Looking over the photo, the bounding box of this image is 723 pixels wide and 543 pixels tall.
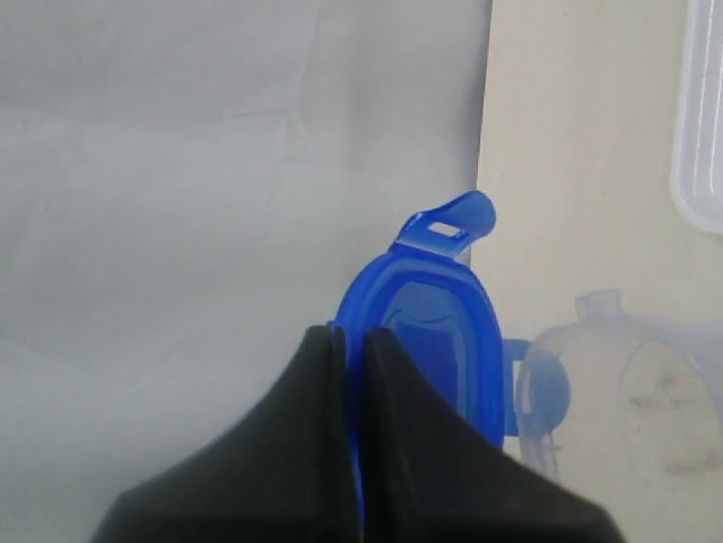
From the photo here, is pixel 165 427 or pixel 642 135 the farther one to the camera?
pixel 165 427

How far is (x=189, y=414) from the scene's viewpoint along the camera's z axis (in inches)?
18.21

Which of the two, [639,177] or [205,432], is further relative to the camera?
[205,432]

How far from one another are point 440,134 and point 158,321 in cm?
29.5

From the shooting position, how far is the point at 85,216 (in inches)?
16.65

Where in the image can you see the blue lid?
(435, 322)

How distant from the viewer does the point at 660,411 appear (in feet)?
1.084

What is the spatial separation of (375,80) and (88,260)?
277mm

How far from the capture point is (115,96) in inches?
16.55

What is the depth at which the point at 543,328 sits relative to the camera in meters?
0.432

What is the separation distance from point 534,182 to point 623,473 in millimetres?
215

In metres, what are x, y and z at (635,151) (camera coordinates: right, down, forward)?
(0.172, -0.059, 0.349)

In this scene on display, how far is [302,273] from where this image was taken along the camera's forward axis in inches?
19.06

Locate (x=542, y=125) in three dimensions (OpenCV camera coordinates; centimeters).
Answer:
(14.3, -9.5, 43.6)

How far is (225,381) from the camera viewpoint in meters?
0.470

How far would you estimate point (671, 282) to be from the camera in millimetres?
323

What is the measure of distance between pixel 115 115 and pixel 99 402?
0.221 metres
